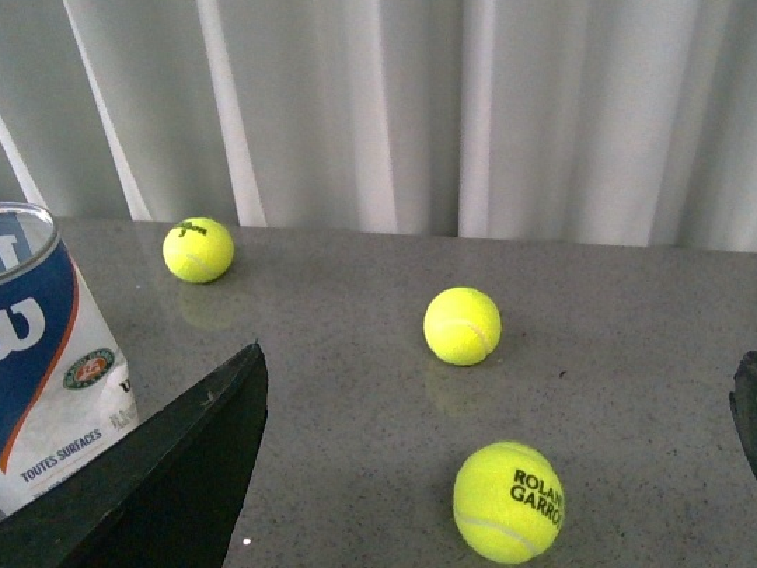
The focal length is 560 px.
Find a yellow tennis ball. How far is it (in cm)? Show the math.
Pixel: (508, 491)
Edges: (458, 528), (557, 478)
Size in the image = sqrt((557 - 458)^2 + (528 - 478)^2) = 111 px
Physical size ≈ 6.5 cm
Distance = focal length * physical size / size in the image = 560 * 6.5 / 111 = 32.8 cm
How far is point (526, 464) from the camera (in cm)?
33.2
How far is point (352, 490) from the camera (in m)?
0.386
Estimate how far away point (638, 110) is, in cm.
59.1
